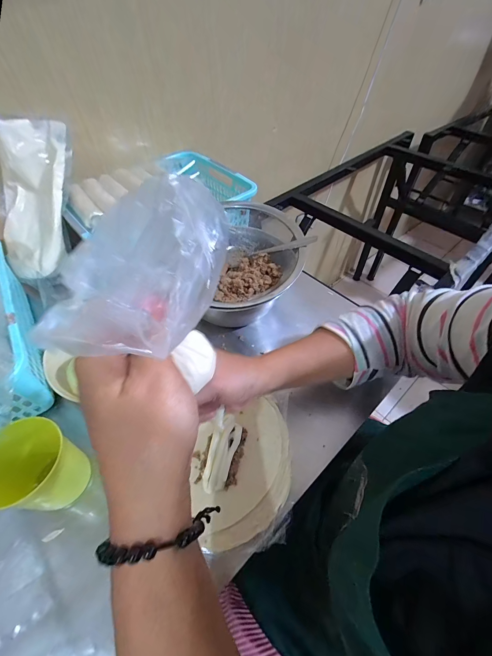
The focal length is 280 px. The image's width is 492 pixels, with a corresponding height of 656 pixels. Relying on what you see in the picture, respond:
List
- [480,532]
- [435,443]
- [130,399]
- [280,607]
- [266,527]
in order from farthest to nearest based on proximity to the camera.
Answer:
[280,607]
[266,527]
[435,443]
[480,532]
[130,399]

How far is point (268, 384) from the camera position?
0.28m

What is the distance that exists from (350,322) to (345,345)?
0.098 feet

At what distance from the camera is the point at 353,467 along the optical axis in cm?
28.7

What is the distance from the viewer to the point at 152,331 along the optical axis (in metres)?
0.12

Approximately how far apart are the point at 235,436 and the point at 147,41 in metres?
0.67

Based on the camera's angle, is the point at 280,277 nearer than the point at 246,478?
No

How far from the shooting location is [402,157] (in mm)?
887

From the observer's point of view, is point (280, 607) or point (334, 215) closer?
point (280, 607)

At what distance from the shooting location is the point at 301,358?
0.30 metres

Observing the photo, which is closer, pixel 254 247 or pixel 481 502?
pixel 481 502

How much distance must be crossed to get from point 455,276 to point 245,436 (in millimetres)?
521

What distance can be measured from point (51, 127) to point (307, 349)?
0.52 m

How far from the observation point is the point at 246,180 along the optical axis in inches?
21.14

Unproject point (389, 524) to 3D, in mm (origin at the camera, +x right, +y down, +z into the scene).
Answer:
(105, 143, 198)

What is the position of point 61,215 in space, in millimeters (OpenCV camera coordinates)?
(-304, -186, 479)

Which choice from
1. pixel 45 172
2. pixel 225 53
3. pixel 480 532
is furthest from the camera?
pixel 225 53

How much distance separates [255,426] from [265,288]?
0.20 m

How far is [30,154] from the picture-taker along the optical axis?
46.3 cm

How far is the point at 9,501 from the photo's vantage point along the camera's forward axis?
0.24 meters

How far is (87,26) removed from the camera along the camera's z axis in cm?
44.9

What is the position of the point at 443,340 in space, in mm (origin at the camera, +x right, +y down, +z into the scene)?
(188, 12, 260)

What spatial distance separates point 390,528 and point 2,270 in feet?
1.68
